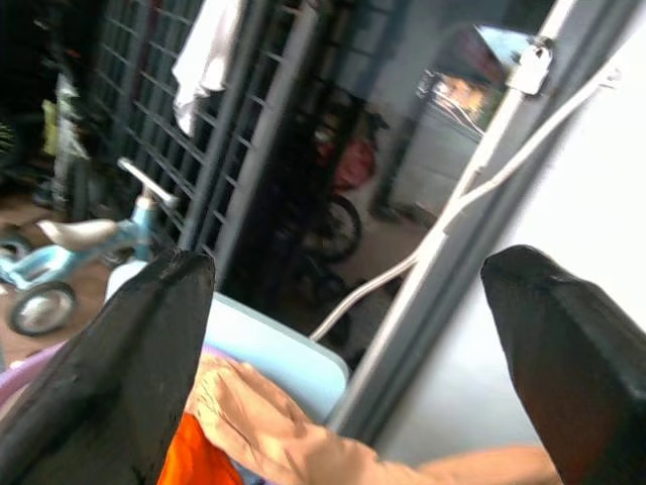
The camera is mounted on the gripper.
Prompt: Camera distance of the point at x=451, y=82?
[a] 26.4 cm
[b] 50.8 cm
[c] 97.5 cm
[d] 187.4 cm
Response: c

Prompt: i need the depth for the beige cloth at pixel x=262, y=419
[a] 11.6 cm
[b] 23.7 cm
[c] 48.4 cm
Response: c

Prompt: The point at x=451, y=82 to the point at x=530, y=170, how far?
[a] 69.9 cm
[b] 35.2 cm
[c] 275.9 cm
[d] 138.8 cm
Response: b

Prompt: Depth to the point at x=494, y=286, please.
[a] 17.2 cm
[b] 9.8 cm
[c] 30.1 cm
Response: b

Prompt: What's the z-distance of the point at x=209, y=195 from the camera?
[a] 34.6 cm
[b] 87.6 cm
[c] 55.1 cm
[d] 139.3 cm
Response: d

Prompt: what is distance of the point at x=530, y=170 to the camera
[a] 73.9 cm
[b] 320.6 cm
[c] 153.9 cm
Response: a

